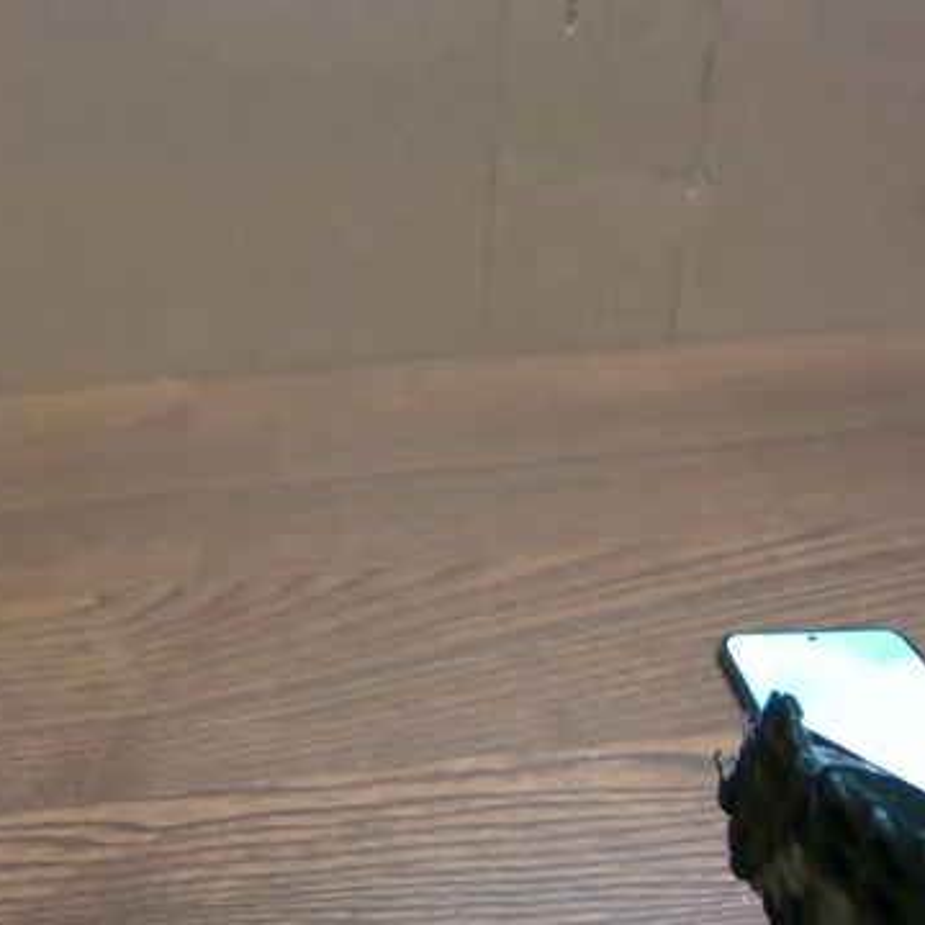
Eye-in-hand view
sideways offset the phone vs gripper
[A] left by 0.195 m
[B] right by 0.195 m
B
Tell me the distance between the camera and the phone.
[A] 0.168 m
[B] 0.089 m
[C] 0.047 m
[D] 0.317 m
D
